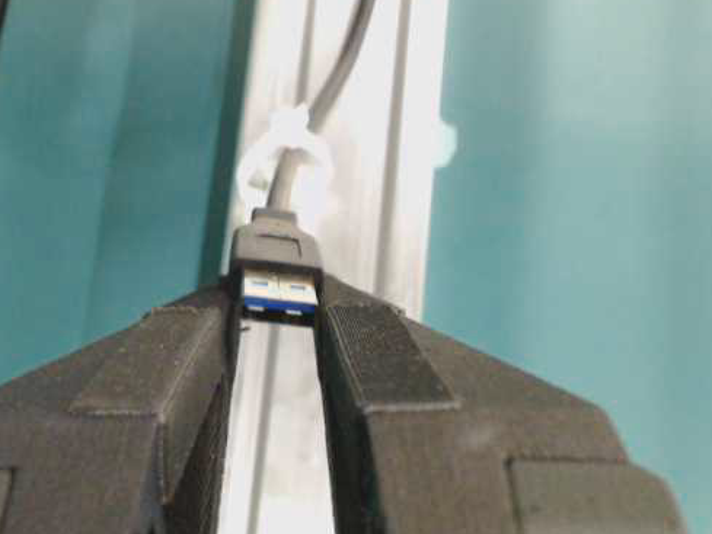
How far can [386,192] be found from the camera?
0.292 m

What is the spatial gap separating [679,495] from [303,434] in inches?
4.63

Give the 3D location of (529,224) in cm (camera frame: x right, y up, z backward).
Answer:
(5.6, 1.4, -30.7)

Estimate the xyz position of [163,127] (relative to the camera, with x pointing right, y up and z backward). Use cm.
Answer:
(-6.3, 4.6, -30.0)

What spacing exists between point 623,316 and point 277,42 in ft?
0.465

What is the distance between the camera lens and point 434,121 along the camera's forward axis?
0.981 ft

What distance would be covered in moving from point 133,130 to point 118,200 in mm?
24

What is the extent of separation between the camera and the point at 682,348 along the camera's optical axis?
30.2 centimetres

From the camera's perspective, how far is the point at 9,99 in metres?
0.297

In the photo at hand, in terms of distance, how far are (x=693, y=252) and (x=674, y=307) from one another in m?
0.020

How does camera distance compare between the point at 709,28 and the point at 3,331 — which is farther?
the point at 709,28

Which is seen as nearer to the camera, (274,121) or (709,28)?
(274,121)

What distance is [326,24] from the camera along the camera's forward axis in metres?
0.300

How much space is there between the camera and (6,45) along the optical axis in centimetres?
30.1

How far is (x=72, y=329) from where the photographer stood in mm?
282

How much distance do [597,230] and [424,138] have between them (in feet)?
0.213

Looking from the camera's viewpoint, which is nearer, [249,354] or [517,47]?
[249,354]

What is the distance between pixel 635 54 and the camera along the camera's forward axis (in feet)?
1.064

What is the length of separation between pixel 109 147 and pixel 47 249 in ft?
0.127

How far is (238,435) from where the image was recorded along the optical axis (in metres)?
0.272

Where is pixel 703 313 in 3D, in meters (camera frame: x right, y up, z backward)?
(0.112, -0.015, -0.305)
